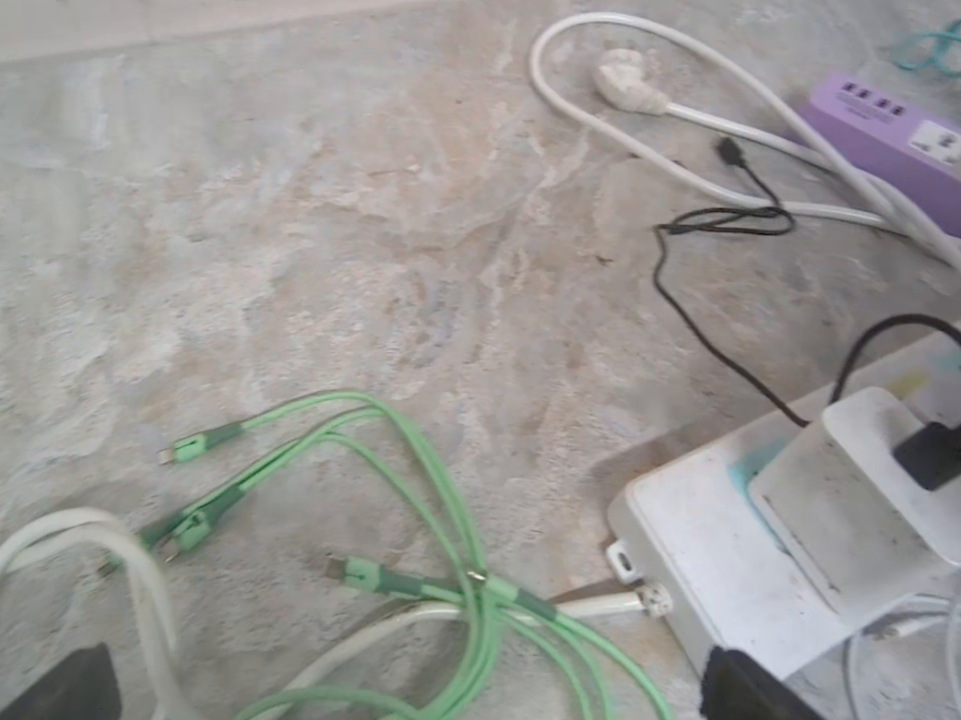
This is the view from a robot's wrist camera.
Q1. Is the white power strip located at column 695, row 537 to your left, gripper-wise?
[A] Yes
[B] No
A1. B

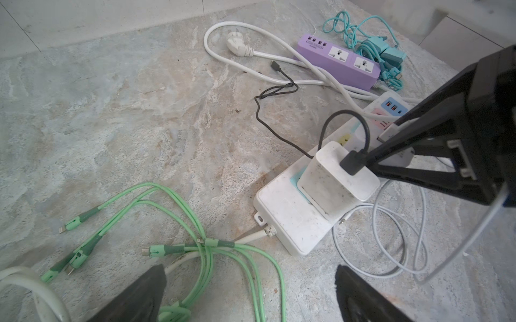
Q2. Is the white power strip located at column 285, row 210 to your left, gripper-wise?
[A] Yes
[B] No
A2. B

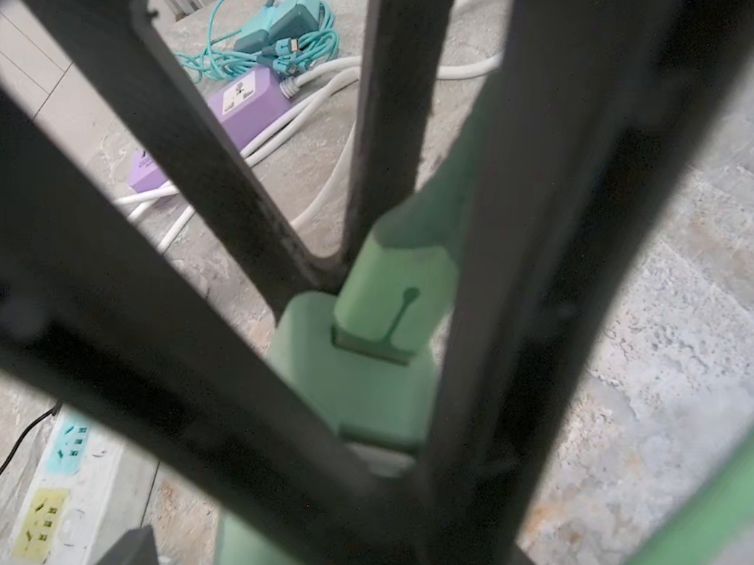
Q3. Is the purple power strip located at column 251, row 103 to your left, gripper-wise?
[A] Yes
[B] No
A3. A

